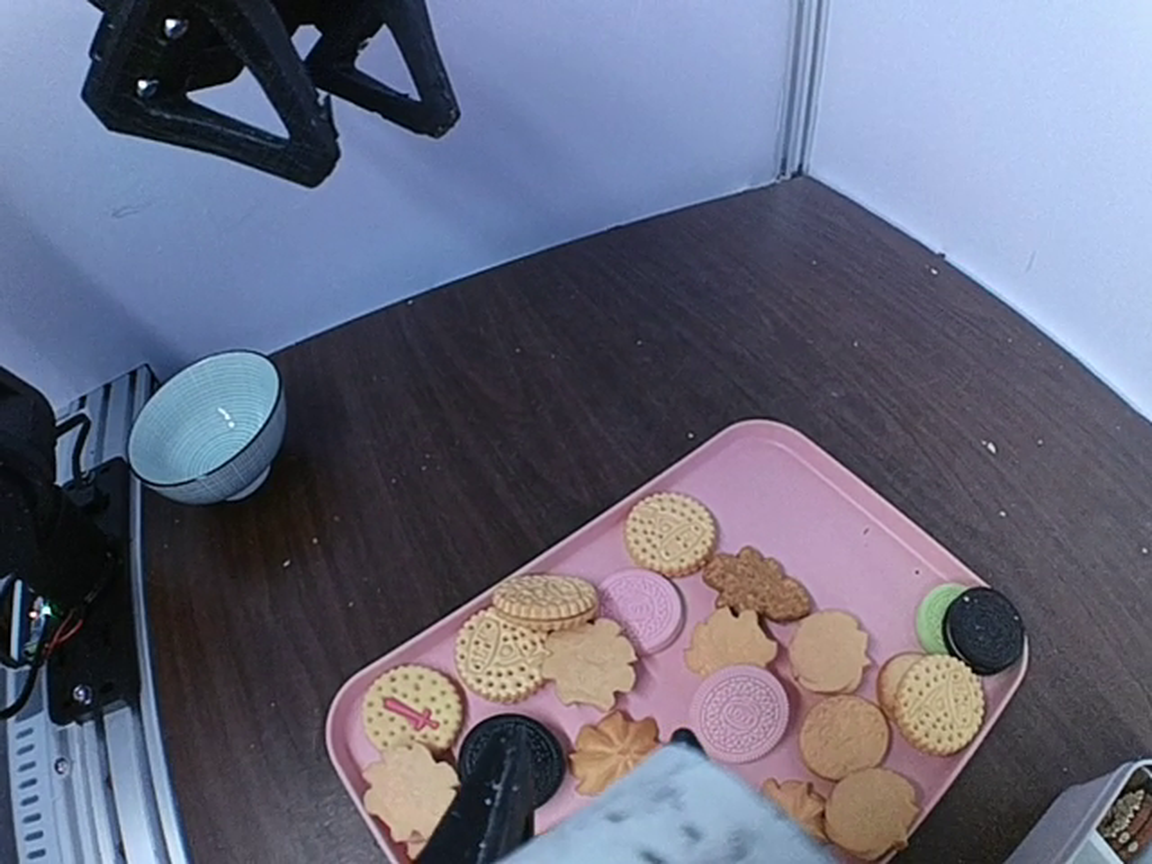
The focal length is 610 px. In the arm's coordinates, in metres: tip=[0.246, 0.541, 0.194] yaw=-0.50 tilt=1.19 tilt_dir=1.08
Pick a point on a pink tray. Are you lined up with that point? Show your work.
Pink tray: pixel (782, 499)
Where the gripper would land, going straight down: (611, 847)
Offset right in the picture ≈ 0.101 m
Offset up in the picture ≈ 0.177 m
Picture right, in the arm's axes = (cos(yaw), sin(yaw)) = (cos(-0.50), sin(-0.50)) = (0.878, -0.479)
Picture up, in the arm's axes = (-sin(yaw), cos(yaw)) = (0.479, 0.878)
Move = offset right × picture right + offset up × picture up = 0.101 × (0.878, -0.479) + 0.177 × (0.479, 0.878) = (0.173, 0.107) m
Goal = tip + move = (0.246, 0.541) + (0.173, 0.107) = (0.419, 0.648) m
Distance to move = √(0.173² + 0.107²) = 0.203 m
Lined up (within 0.02 m)? 0.203 ≥ 0.02, so no
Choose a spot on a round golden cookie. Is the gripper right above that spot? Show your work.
Round golden cookie: pixel (670, 530)
Where the gripper would land, going straight down: (611, 847)
Offset right in the picture ≈ 0.035 m
Offset up in the picture ≈ 0.155 m
Picture right, in the arm's axes = (cos(yaw), sin(yaw)) = (cos(-0.50), sin(-0.50)) = (0.878, -0.479)
Picture up, in the arm's axes = (-sin(yaw), cos(yaw)) = (0.479, 0.878)
Move = offset right × picture right + offset up × picture up = 0.035 × (0.878, -0.479) + 0.155 × (0.479, 0.878) = (0.105, 0.119) m
Goal = tip + move = (0.246, 0.541) + (0.105, 0.119) = (0.351, 0.660) m
Distance to move = √(0.105² + 0.119²) = 0.159 m
Lined up (within 0.02 m)? 0.159 ≥ 0.02, so no
